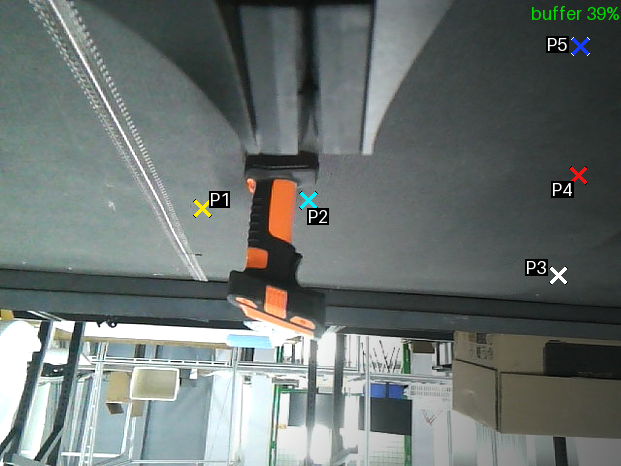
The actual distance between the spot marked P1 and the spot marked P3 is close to 0.660 metres.
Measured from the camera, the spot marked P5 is 0.335 metres away.
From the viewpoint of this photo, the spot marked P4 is 0.517 metres away.
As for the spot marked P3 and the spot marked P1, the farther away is the spot marked P3.
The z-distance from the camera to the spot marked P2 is 0.614 metres.
